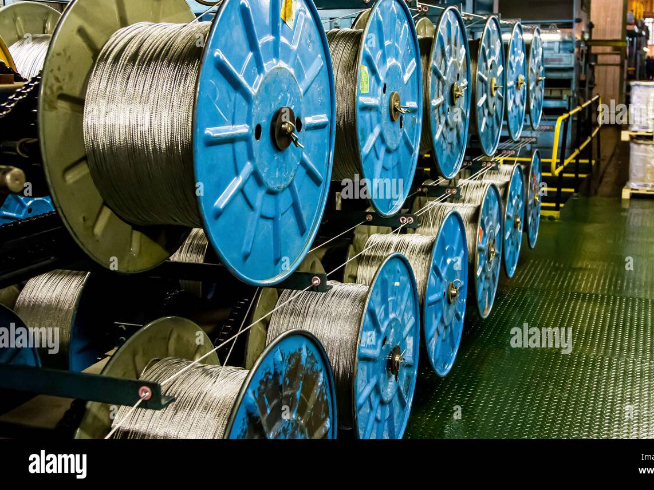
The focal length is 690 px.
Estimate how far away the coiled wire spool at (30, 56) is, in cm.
360.0
